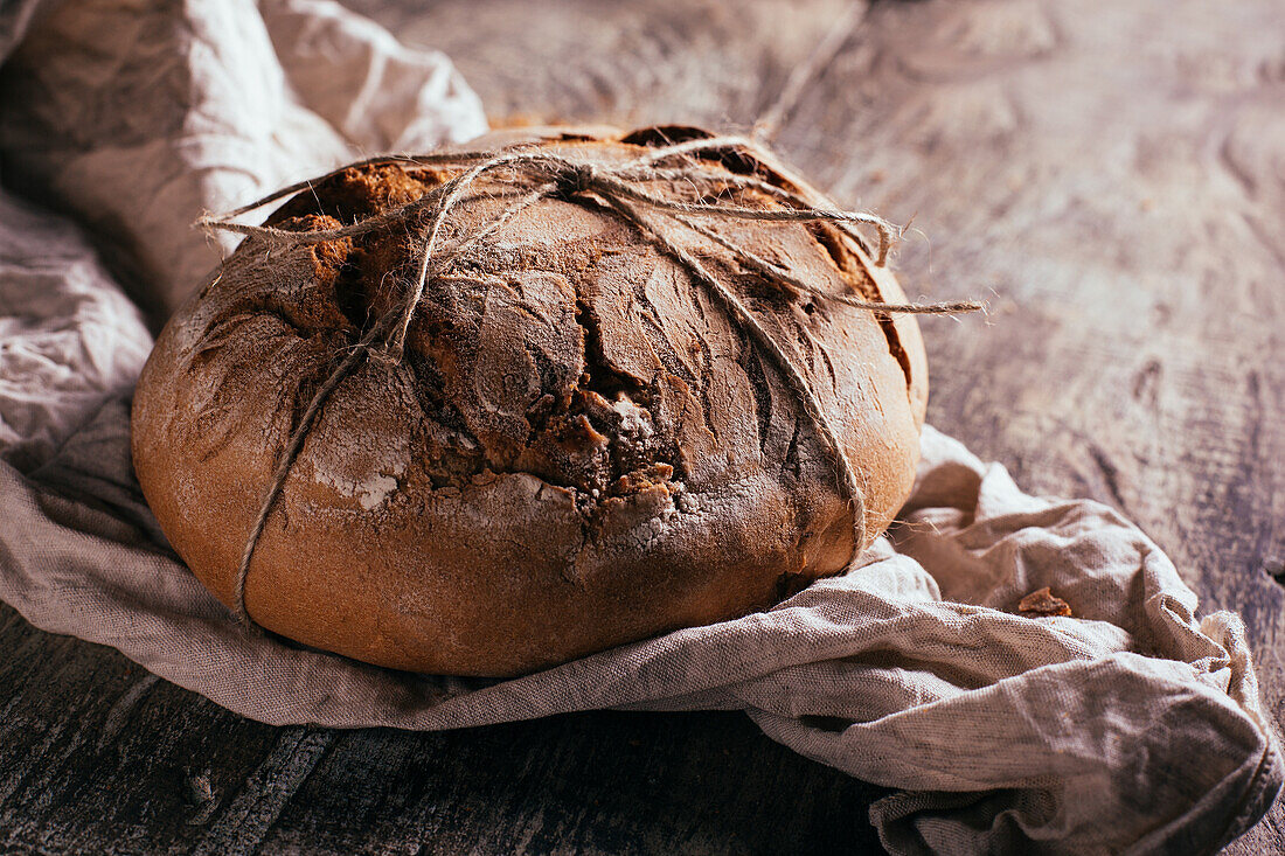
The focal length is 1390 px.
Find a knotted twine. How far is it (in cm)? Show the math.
Position in the image: (627, 207)
Edges: (203, 227), (974, 304)
Size in pixels = √((974 − 203)² + (304 − 227)²) = 775 px
Physical size ≈ 22.5 cm
Distance from the camera = focal length × physical size ÷ size in pixels = 1390 × 22.5 ÷ 775 = 40.4 cm
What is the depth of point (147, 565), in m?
0.419
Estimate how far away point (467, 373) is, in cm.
37.5
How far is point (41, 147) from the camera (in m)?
0.539
